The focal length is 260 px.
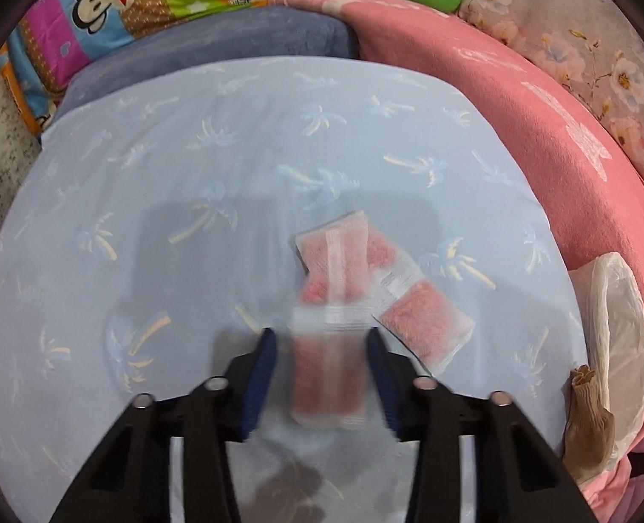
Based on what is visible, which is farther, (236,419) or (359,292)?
(359,292)

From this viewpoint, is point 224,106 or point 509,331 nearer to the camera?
point 509,331

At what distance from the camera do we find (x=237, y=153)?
0.175 metres

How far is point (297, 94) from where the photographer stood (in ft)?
0.710

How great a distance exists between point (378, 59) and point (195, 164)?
0.493 m

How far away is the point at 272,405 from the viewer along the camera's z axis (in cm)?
11.0

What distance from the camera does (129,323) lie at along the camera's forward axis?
118mm

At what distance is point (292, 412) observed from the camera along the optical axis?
0.357 ft

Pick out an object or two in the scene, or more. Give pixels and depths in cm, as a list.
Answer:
- blue cushion (188, 168): 16.7 cm
- pink packet (333, 303): 13.3 cm

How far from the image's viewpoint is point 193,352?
4.59 inches

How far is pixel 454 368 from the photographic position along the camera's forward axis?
4.82 inches

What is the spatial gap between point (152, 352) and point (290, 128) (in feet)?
0.611

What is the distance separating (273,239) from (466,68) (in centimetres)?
40.6

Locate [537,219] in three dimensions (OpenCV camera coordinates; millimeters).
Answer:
(203, -41, 183)

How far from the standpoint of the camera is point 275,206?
0.514 feet

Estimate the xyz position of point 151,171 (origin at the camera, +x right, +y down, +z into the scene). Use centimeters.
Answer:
(-13.3, -7.1, 16.5)

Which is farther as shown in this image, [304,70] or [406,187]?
[304,70]

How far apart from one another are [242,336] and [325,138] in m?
0.155
